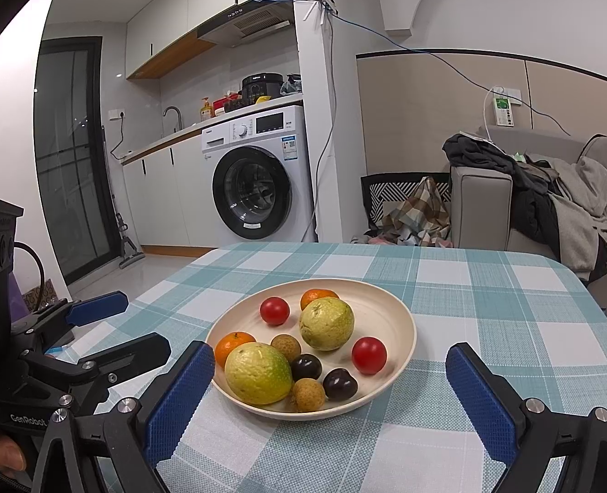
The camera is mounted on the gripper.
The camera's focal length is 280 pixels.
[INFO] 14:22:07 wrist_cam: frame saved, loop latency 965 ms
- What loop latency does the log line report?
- The log line reports a loop latency of 965 ms.
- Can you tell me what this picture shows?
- A round plate of assorted fruit sits on a checked tablecloth between dark gripper jaws with blue pads, with a washing machine, kitchen counter and grey sofa in the background.
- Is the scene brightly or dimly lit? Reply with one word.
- Brightly
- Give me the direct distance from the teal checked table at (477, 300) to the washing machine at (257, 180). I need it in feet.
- 4.8 feet.
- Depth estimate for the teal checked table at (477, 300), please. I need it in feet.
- 0.9 feet.
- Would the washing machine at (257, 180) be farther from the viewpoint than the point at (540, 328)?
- Yep.
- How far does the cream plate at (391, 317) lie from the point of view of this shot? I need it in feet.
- 0.9 feet.
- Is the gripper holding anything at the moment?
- No, the gripper's jaws are open and not holding anything.
